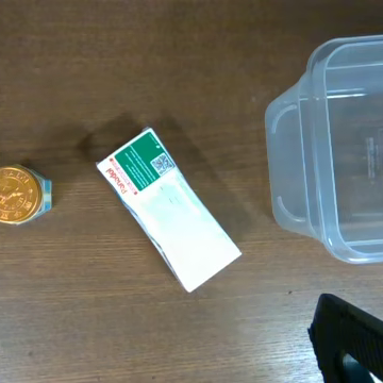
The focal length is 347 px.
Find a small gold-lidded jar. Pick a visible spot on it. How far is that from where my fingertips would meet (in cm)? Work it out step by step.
Where the fingertips would meet: pixel (146, 314), depth ≈ 9.5 cm
Small gold-lidded jar: pixel (12, 195), depth ≈ 23.3 cm
Forward = object depth − fingertip depth = 23.3 − 9.5 = 13.8 cm
Right of the fingertips ≈ -9.2 cm
Down from the fingertips ≈ -3.2 cm
Distance = √(forward² + right² + down²) = √(13.8² + (-9.2)² + (-3.2)²) = 16.9 cm
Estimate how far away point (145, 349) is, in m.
0.29
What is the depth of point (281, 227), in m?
0.30
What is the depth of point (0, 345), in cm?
28.2
